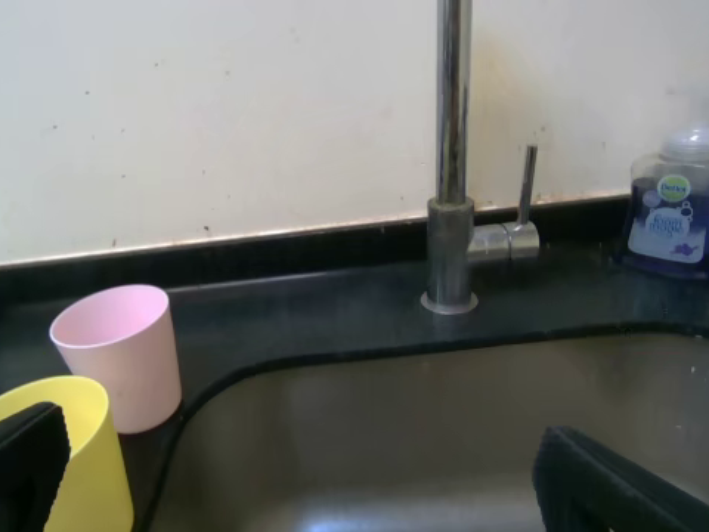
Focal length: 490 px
sideways move needed to align with the yellow cup at (93, 500)? Answer in cm. No need to be exact.
=> Maybe 10 cm left.
For alignment with the pink cup at (120, 345), is a rightward move of the end effector required? Yes or no?
=> No.
Would you need to slide right to line up with the soap bottle at (689, 179)? Yes or no?
=> Yes.
How much approach distance remains between the fingertips and the soap bottle at (689, 179)? Answer in cm. No need to be exact.
=> 31 cm from the fingertips.
